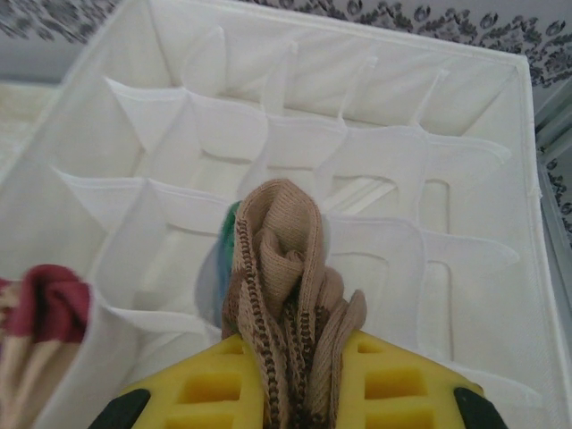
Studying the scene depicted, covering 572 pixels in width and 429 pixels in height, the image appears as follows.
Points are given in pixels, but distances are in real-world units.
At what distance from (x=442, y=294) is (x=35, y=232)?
0.974 ft

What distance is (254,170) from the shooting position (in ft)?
0.845

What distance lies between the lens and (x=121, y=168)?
298 millimetres

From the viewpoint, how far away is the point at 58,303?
18.4 centimetres

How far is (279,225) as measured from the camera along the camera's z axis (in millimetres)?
104

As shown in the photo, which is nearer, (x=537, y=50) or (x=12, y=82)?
(x=537, y=50)

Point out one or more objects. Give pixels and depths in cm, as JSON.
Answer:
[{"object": "white compartment organizer", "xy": [313, 54], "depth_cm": 29.4}, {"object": "brown-tan argyle sock", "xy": [286, 286], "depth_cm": 8.9}]

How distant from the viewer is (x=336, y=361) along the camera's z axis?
74mm

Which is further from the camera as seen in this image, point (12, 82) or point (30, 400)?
point (12, 82)

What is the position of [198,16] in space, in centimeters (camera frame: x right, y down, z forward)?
(-7.1, -16.4, 28.4)

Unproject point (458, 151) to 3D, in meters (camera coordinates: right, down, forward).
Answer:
(0.136, -0.053, 0.274)

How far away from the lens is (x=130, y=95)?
26.4cm

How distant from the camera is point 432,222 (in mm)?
315

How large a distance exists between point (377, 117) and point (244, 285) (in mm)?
304

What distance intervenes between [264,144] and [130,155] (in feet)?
0.421

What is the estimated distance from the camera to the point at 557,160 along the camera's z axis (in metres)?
0.409

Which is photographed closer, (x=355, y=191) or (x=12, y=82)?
(x=355, y=191)

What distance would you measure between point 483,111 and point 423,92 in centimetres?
6.0
